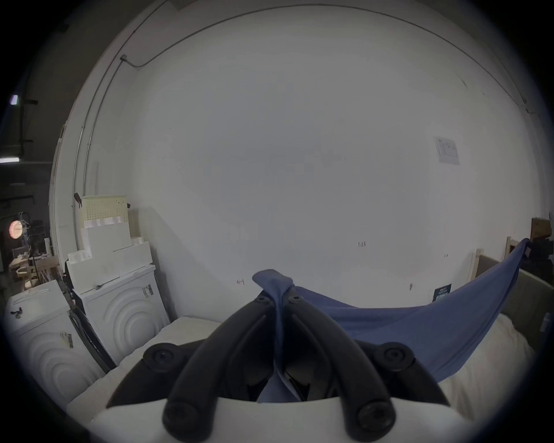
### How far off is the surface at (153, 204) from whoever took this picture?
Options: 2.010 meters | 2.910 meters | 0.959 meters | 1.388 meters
0.959 meters

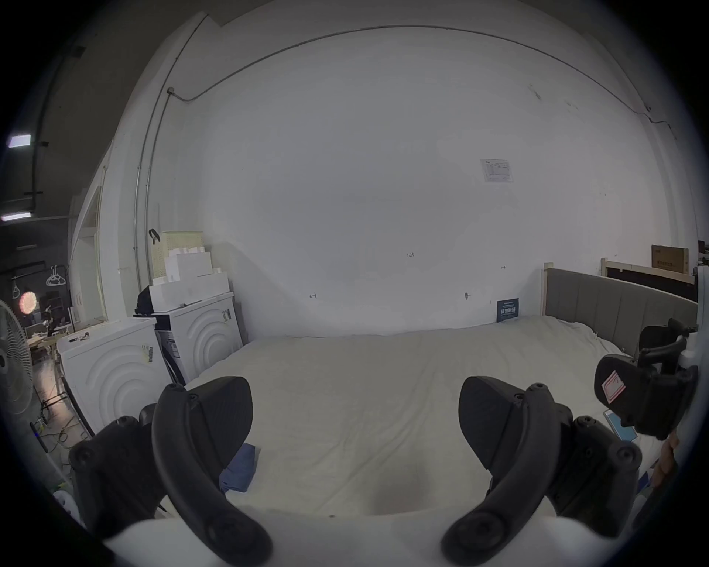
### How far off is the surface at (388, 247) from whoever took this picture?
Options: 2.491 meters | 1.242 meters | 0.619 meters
1.242 meters

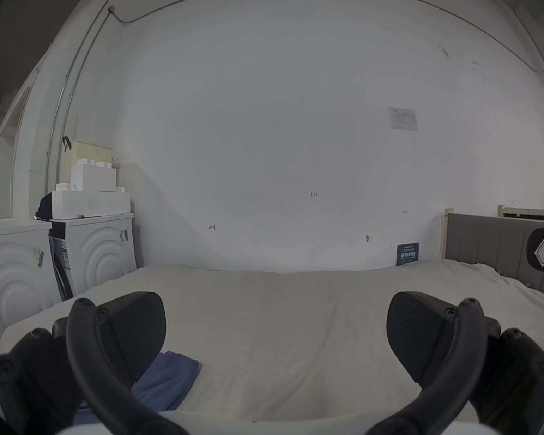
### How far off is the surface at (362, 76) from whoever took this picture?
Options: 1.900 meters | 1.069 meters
1.069 meters

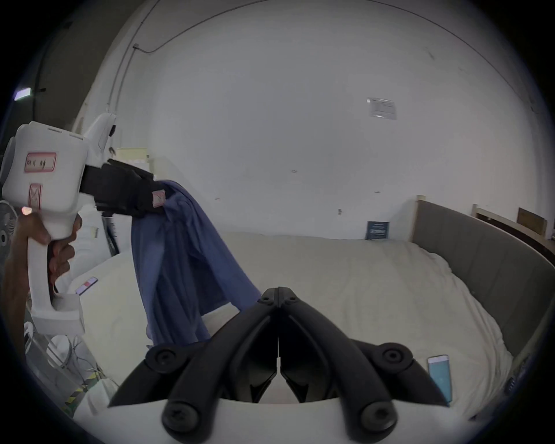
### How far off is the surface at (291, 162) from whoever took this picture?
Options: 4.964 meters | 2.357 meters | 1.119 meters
1.119 meters

